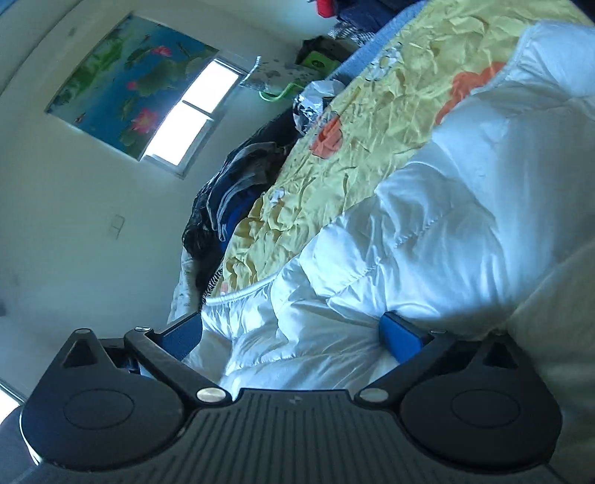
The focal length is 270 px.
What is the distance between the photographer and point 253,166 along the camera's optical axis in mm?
693

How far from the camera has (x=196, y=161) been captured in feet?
6.620

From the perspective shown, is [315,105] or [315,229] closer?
[315,229]

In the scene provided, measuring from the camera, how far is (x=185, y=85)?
1.917 metres

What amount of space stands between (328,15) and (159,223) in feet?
6.156

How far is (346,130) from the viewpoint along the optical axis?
414 millimetres

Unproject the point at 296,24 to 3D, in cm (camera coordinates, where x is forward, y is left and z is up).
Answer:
(192.5, -3.1, 205.3)

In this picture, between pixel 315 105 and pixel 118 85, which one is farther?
pixel 118 85

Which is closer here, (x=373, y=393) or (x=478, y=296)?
(x=373, y=393)

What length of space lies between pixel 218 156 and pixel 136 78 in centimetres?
107.4

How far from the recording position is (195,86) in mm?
1985

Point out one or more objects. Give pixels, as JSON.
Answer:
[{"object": "window", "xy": [193, 108]}]

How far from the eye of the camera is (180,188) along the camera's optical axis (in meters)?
1.986

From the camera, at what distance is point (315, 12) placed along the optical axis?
1698 mm

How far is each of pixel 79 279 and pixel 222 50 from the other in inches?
91.32

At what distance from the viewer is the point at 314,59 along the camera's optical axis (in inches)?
73.81

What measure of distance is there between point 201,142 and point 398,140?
208.3 cm

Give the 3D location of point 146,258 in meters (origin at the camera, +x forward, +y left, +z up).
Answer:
(1.904, 1.114, -0.075)
